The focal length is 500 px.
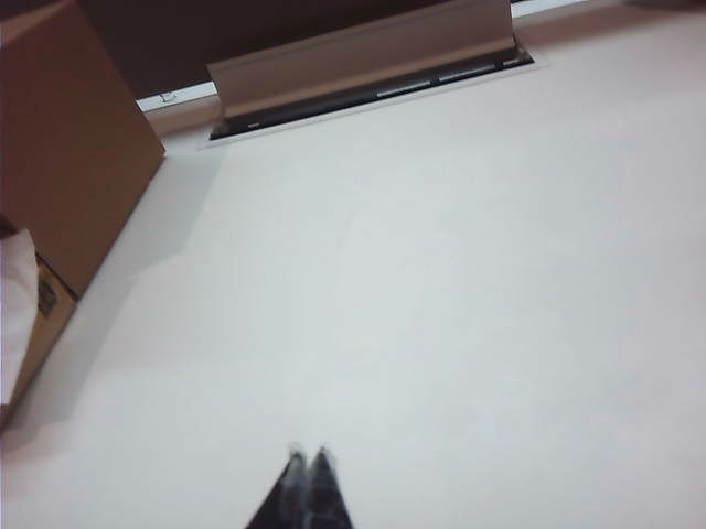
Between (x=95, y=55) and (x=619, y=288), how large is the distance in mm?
499

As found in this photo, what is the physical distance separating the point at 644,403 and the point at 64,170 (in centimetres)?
44.6

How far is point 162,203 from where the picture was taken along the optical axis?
0.506m

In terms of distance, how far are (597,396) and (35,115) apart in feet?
1.455

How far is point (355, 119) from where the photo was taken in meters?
0.545

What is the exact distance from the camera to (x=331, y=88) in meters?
0.628

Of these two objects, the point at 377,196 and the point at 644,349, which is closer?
the point at 644,349

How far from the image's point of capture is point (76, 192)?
42.8 centimetres

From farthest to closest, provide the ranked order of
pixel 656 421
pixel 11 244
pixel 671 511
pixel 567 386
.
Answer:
pixel 11 244 > pixel 567 386 > pixel 656 421 > pixel 671 511

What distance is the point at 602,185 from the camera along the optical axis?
368mm

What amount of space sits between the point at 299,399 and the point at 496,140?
290 millimetres

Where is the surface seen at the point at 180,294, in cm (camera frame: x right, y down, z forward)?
(-13.9, 2.5, 39.0)

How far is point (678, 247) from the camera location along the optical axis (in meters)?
0.309

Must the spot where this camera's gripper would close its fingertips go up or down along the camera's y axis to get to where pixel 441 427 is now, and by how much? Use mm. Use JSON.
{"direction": "down", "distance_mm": 47}

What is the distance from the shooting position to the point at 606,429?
23.7 cm

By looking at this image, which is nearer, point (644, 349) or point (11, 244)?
point (644, 349)

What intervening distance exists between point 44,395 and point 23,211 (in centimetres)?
13.6

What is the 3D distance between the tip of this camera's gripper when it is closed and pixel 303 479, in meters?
0.174

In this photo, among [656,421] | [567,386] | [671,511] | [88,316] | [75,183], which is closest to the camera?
[671,511]

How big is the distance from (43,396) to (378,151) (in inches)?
13.24

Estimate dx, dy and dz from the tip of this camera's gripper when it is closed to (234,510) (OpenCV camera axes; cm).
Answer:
(-5.3, 8.6, 15.4)

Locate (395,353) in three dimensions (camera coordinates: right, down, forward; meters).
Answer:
(0.022, 0.054, 0.299)

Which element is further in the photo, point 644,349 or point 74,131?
point 74,131

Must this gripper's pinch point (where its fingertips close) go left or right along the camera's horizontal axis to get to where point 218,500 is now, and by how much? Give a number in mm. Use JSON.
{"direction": "left", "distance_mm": 62}

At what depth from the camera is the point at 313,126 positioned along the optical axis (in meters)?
0.558

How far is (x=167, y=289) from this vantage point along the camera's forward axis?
15.70 inches

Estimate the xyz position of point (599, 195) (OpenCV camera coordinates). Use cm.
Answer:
(17.2, -4.8, 36.0)
